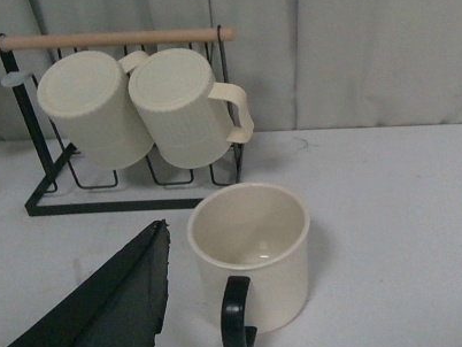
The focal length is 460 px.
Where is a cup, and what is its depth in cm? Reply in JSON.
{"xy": [247, 230], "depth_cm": 41.7}
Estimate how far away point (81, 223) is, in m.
0.478
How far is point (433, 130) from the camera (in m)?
0.618
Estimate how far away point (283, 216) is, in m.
0.396
